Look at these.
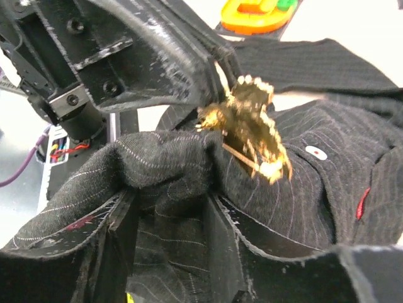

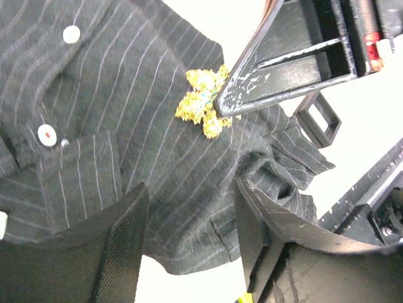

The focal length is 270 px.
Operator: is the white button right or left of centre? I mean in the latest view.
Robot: left
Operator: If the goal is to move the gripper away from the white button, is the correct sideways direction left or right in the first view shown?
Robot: left
